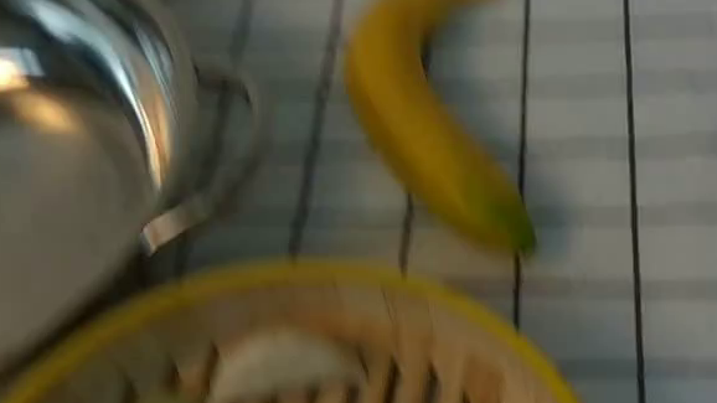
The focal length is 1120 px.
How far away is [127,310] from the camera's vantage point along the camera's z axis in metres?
0.444

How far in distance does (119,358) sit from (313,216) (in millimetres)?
120

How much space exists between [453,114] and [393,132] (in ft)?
0.185

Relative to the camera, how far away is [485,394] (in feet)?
1.368

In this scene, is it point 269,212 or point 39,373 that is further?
point 269,212

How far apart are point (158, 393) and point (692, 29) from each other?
12.51 inches

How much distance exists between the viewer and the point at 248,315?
0.456 meters

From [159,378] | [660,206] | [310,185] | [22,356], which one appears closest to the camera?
[22,356]

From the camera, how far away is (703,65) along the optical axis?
0.549 metres

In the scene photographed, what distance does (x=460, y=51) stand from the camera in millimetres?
579

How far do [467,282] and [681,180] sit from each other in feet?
0.360

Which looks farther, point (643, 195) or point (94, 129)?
point (94, 129)

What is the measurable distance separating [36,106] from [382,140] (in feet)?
0.633

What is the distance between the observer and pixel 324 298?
44.9 centimetres

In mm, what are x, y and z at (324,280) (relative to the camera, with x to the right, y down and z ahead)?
(-14, 32, 446)

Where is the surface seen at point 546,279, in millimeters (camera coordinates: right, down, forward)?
(80, 33, 477)

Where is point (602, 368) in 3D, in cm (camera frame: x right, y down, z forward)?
(9.8, 6.7, 44.5)

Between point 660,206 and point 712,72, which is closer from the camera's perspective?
point 660,206

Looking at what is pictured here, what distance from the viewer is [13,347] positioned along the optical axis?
16.17 inches

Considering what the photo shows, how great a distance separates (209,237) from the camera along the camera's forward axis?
52.0 centimetres

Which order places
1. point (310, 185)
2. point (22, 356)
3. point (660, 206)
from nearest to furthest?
point (22, 356), point (660, 206), point (310, 185)

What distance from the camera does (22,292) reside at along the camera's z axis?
1.680 ft

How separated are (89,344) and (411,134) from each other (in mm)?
165
